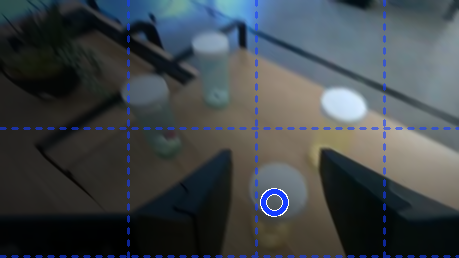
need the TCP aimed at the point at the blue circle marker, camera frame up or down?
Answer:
Down.
